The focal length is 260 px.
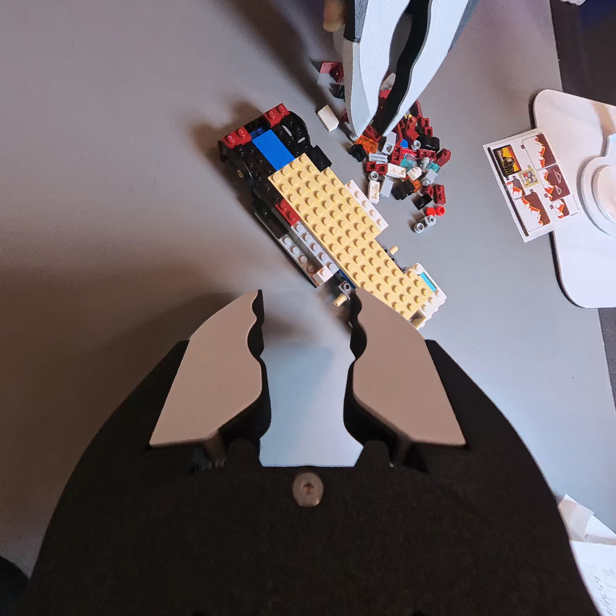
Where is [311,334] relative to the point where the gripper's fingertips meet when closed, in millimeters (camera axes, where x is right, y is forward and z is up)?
(3, 32, -26)

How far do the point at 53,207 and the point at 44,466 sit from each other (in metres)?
0.139

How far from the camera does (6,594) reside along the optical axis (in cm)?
11.5

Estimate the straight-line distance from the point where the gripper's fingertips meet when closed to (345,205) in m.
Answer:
0.070

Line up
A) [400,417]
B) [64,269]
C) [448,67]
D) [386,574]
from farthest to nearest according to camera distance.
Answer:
[448,67]
[64,269]
[400,417]
[386,574]

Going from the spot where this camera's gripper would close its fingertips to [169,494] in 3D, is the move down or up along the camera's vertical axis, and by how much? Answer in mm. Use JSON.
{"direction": "down", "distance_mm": 43}

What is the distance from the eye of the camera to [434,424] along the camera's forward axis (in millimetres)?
65

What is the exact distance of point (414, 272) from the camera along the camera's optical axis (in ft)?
0.591

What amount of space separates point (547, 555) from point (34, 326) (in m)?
0.211

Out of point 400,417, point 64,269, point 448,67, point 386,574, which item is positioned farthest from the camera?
point 448,67

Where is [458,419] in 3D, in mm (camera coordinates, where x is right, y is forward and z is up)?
(39, 66, -29)

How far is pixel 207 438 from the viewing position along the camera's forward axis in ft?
0.203

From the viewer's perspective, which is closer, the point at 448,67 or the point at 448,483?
the point at 448,483

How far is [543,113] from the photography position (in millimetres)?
260

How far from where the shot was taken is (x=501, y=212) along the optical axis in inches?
9.25

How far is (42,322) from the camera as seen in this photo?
13.9 centimetres

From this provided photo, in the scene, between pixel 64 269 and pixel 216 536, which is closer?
pixel 216 536

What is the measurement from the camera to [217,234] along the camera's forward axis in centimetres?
16.8

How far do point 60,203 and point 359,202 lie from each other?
0.587 feet

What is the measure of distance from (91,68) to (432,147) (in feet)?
0.798

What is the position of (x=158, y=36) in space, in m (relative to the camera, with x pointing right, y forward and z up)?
(-0.100, 0.173, 0.182)

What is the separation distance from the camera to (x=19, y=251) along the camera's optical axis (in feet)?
0.458

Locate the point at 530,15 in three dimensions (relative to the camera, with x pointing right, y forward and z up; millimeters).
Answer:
(240, 279, 316)

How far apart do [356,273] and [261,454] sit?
12.8cm

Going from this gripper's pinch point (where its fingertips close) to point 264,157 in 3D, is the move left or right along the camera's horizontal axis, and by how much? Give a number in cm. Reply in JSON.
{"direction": "left", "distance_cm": 2.7}

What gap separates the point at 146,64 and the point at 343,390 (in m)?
0.253

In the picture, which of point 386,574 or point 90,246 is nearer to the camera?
point 386,574
